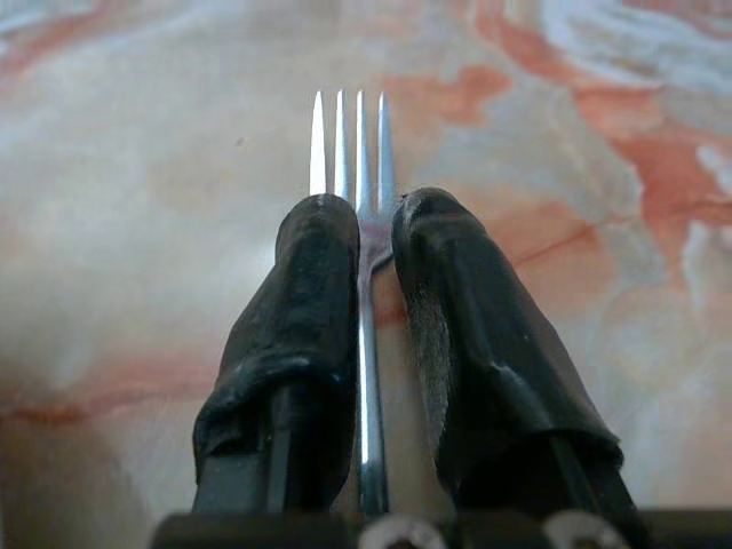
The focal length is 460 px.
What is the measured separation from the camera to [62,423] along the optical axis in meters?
0.089

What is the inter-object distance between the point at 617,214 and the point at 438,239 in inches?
3.25

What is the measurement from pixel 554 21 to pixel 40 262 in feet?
0.724

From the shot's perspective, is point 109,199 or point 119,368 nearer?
point 119,368

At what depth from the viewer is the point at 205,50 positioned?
6.64 inches

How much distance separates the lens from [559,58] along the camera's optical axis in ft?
0.610

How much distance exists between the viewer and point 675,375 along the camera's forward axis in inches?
4.04

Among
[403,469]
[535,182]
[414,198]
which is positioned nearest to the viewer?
[403,469]

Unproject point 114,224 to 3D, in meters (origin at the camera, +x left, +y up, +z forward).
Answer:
(0.063, 0.011, 0.117)

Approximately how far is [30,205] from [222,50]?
0.292ft

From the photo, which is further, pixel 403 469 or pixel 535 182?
pixel 535 182

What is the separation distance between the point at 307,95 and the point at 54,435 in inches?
4.70

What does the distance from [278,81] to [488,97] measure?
7.5 cm

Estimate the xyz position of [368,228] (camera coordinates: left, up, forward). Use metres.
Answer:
(-0.002, 0.012, 0.132)

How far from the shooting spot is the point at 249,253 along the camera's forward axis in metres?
0.112

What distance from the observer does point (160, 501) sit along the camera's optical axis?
8.2 cm

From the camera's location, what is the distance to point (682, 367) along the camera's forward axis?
104mm

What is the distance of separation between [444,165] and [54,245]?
106 mm

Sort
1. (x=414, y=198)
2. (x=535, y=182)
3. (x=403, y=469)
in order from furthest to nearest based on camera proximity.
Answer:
1. (x=535, y=182)
2. (x=414, y=198)
3. (x=403, y=469)

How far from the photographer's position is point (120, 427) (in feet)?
0.292

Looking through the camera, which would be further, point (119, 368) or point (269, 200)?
point (269, 200)

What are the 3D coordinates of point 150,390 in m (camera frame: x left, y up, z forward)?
(0.043, -0.025, 0.094)

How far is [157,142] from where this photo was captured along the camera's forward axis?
0.449 feet
